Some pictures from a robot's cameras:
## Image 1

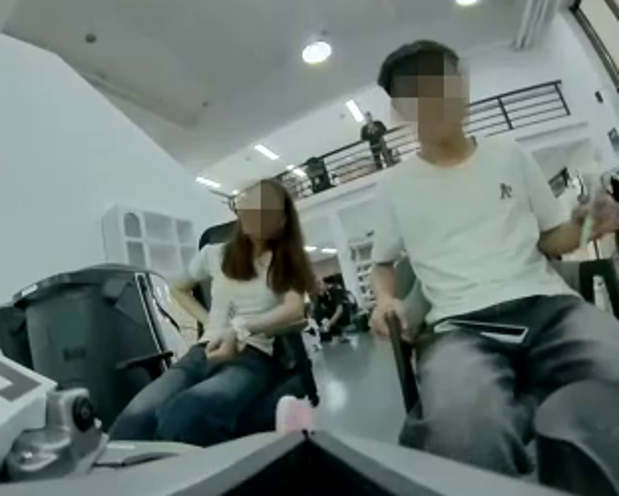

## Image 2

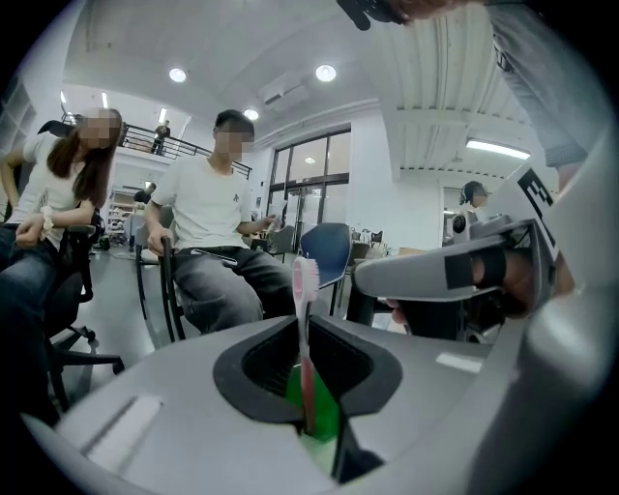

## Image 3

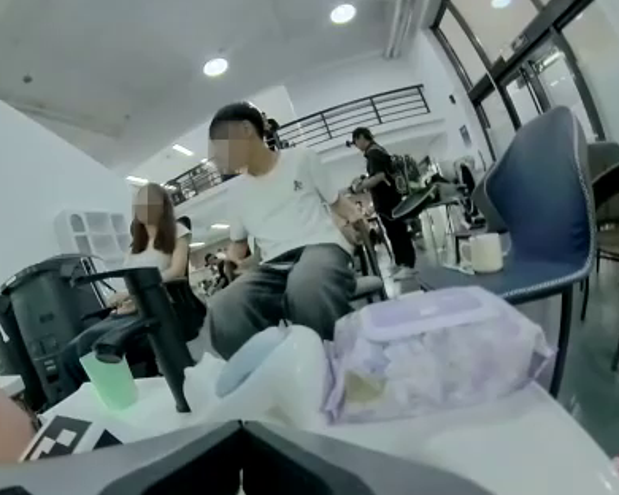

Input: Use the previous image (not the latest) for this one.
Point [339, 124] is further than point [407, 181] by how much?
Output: Approx. 0.87 m.
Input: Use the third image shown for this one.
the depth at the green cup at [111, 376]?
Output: Approx. 0.24 m.
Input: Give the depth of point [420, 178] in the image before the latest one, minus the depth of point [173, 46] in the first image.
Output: -1.84 m.
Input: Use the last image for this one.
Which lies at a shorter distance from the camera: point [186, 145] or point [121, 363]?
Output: Point [121, 363].
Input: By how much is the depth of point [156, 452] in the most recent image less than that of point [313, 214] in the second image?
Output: 4.82 m.
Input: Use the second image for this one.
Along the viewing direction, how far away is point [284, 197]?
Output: Approx. 5.54 m.
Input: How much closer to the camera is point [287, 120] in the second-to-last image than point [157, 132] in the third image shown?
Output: 1.12 m.
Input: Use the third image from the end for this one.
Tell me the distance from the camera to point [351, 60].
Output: Approx. 6.00 m.
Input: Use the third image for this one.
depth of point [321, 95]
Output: Approx. 6.11 m.
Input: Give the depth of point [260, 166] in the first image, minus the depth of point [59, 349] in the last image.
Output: 6.90 m.
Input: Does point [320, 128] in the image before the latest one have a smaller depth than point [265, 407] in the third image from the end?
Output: No.
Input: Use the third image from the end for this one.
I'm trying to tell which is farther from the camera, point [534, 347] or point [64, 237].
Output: Point [64, 237].
